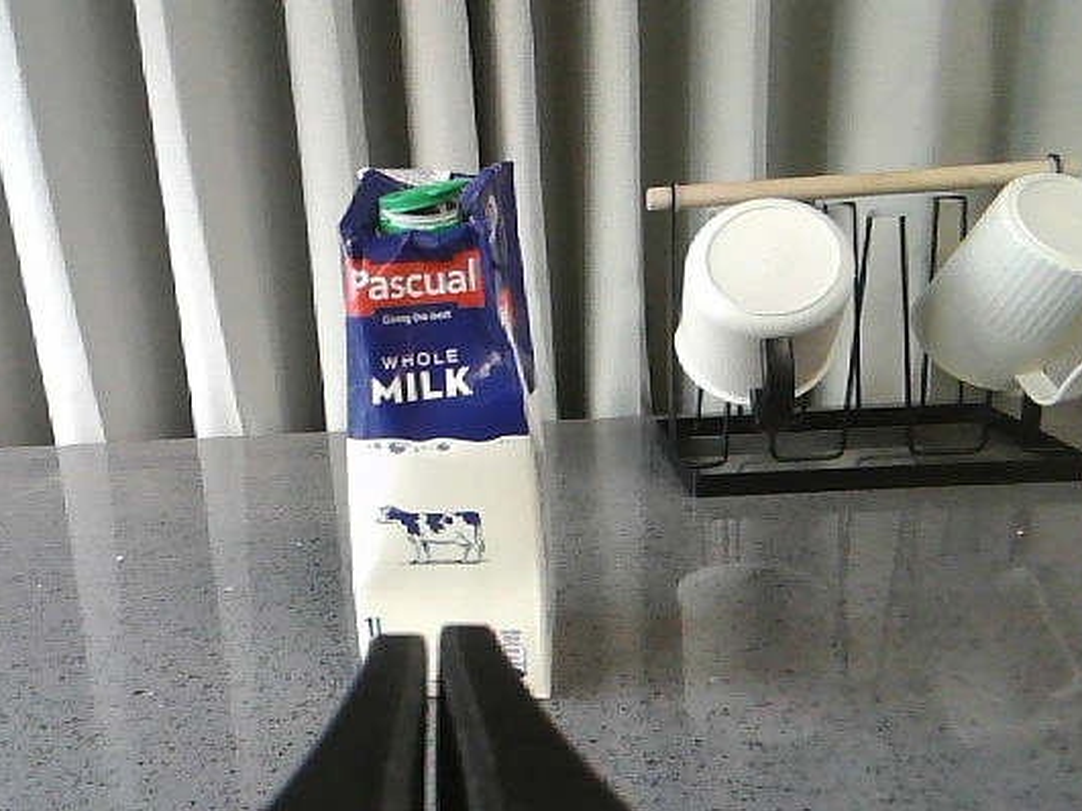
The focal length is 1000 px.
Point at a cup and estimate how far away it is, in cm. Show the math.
Location: (1007, 320)
Opposite edges: (1007, 184), (1007, 390)
Apparent span = 390 - 184 = 206 px
Physical span ~ 11.6 cm
Depth = focal length * physical span / apparent span = 1000 * 11.6 / 206 = 56.3 cm
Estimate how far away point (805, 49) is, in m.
0.722
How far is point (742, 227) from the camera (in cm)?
54.8
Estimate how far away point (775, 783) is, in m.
0.331
